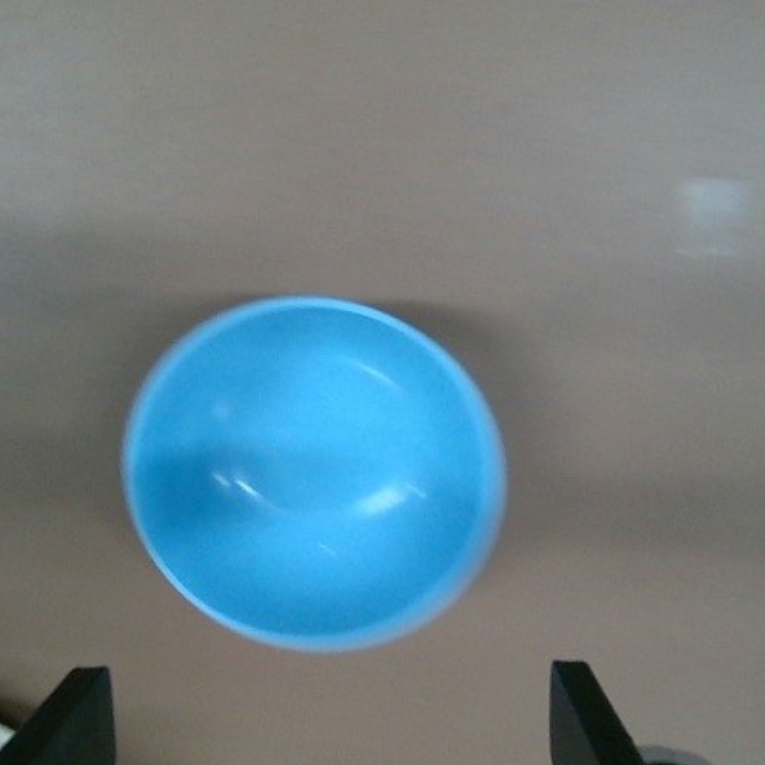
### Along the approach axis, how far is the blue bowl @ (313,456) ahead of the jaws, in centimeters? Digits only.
15.1

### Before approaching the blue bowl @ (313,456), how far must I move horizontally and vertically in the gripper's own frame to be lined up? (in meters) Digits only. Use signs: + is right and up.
-0.019, 0.025

